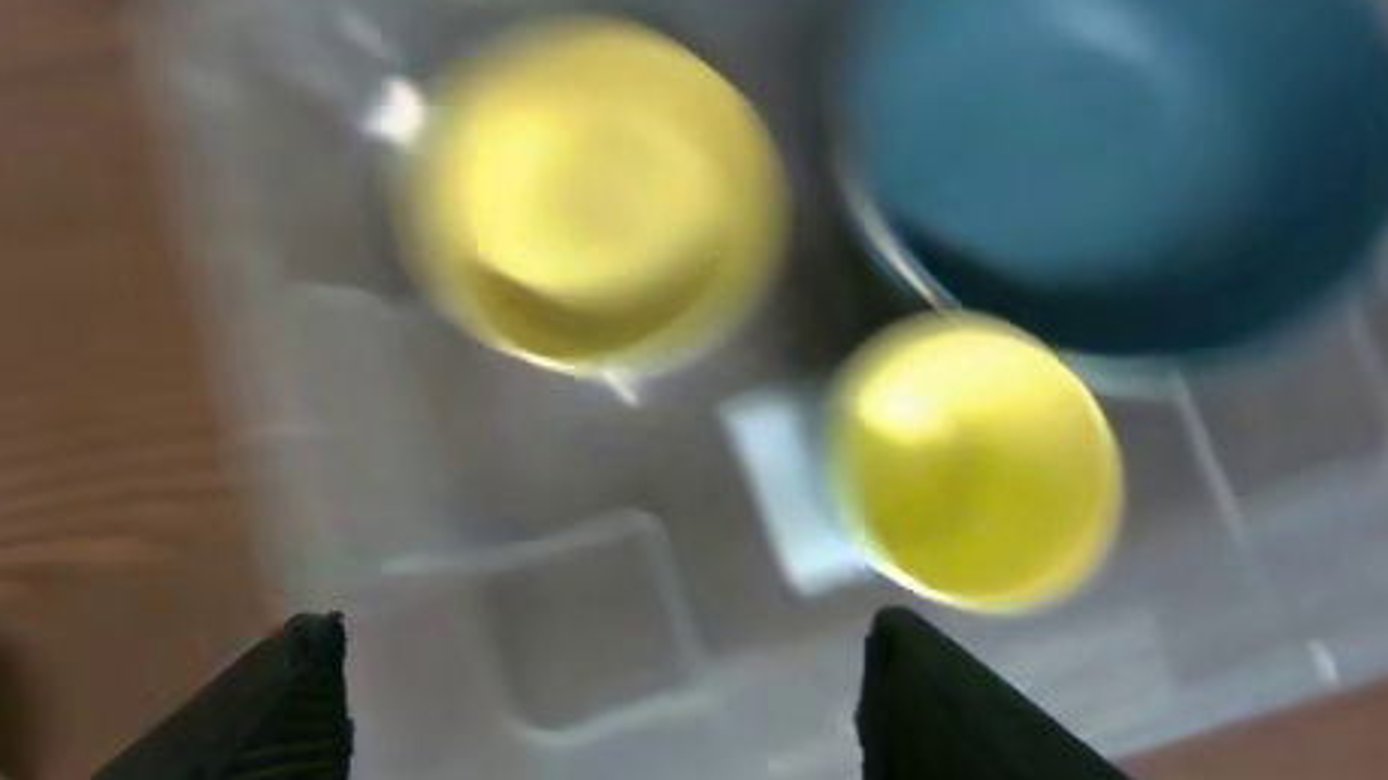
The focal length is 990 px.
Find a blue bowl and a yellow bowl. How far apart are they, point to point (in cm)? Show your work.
Blue bowl: pixel (1129, 140), depth ≈ 35.5 cm
Yellow bowl: pixel (975, 448), depth ≈ 29.8 cm
Difference in the image plane ≈ 13.1 cm
Depth difference = 35.5 − 29.8 = 5.7 cm
Straight-line distance = √(difference in the image plane² + depth difference²) = √(13.1² + 5.7²) = 14.3 cm
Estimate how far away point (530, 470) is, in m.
0.385
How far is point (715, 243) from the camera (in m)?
0.359
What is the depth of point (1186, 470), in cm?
36.7
